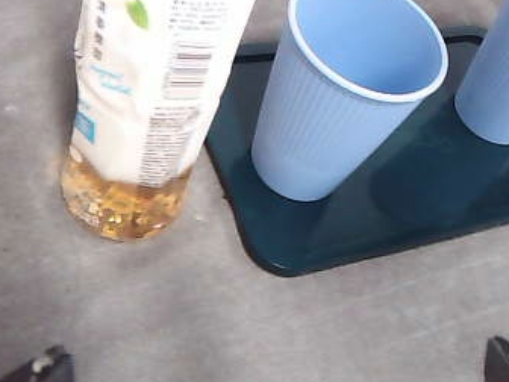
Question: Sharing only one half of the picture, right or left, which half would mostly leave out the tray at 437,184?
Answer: left

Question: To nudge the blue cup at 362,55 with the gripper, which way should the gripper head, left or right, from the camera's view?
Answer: right

